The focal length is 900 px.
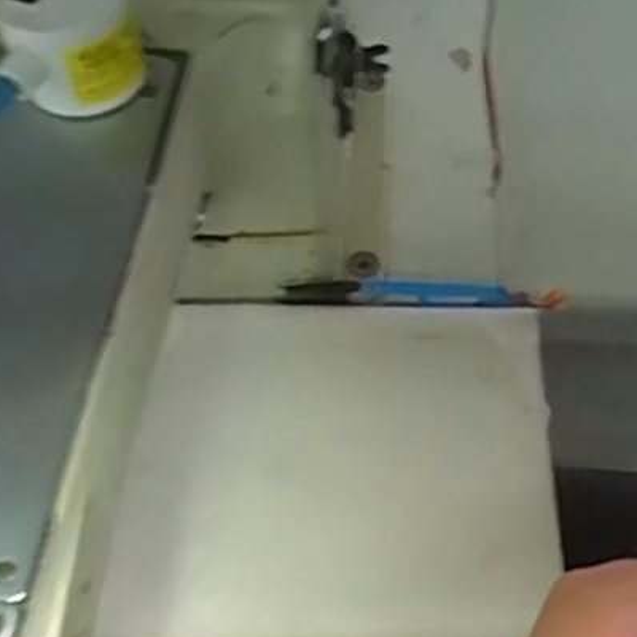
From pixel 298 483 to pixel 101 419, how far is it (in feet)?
0.421

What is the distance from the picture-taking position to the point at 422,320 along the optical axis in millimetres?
377

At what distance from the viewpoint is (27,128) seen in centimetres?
27.0

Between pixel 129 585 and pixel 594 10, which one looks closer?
pixel 129 585

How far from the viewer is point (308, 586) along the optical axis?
0.325 m

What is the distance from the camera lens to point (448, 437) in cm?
34.8

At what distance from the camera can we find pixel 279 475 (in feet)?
1.121

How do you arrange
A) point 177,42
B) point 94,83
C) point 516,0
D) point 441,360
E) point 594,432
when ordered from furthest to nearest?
point 516,0, point 594,432, point 441,360, point 177,42, point 94,83

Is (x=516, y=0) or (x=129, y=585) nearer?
(x=129, y=585)

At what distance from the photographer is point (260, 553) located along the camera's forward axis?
331mm

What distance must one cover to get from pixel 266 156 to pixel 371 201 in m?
0.111

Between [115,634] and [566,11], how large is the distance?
97.5 centimetres

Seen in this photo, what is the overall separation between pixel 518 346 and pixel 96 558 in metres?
0.211

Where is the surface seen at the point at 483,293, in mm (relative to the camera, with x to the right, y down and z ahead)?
(73, -11, 394)

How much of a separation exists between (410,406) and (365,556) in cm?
6.1

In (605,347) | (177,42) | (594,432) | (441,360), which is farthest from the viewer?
(594,432)

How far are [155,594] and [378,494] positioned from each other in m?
0.088

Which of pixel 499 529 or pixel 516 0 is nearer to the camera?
pixel 499 529

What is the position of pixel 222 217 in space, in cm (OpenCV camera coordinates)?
(-3.8, -4.0, 35.8)

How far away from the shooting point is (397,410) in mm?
351

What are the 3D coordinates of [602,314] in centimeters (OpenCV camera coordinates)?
(20.6, -0.3, 64.1)

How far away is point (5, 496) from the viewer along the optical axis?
0.680ft

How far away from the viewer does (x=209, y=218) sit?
0.358 m
